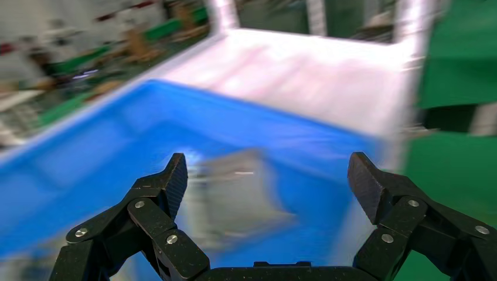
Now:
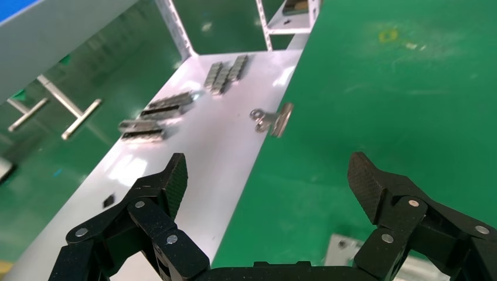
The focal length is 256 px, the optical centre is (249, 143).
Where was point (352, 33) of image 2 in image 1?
hidden
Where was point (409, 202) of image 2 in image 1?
on the gripper
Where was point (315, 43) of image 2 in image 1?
hidden
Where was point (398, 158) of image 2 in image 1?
out of view
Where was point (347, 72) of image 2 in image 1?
out of view
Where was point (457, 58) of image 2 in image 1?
out of view
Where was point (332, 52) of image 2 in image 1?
hidden
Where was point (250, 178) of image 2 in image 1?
out of view
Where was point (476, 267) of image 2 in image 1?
on the gripper
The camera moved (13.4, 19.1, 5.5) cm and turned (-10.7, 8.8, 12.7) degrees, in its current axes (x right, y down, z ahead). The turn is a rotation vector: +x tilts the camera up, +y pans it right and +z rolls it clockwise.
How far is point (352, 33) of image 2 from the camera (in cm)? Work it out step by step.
Same point in image 1: hidden, so can't triangulate
Estimated depth ≈ 49.6 cm
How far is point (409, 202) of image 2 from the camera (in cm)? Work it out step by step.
Same point in image 1: it moves with the camera, so can't triangulate
Estimated depth ≈ 10.4 cm
